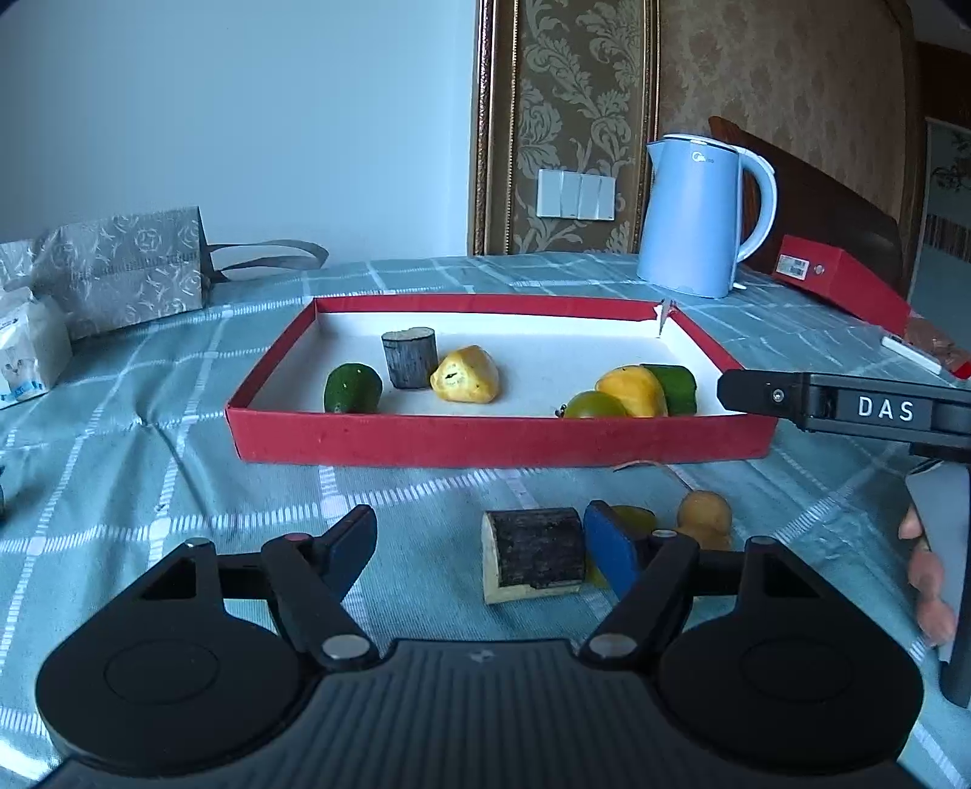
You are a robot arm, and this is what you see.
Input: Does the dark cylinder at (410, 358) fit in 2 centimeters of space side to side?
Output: No.
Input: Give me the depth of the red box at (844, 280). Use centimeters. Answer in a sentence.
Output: In camera coordinates, the red box at (844, 280) has a depth of 59.2 centimeters.
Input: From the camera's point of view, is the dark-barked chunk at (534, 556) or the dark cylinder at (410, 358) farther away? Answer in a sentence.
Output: Between the dark cylinder at (410, 358) and the dark-barked chunk at (534, 556), the one lying at greater depth is the dark cylinder.
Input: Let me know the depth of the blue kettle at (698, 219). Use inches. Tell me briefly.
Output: The blue kettle at (698, 219) sits 21.6 inches from the camera.
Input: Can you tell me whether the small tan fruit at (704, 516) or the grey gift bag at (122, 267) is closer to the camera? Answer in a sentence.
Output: Comparing the small tan fruit at (704, 516) and the grey gift bag at (122, 267), the smaller distance from the camera belongs to the small tan fruit.
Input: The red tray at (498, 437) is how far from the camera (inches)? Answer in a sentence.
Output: The z-distance from the camera to the red tray at (498, 437) is 8.7 inches.
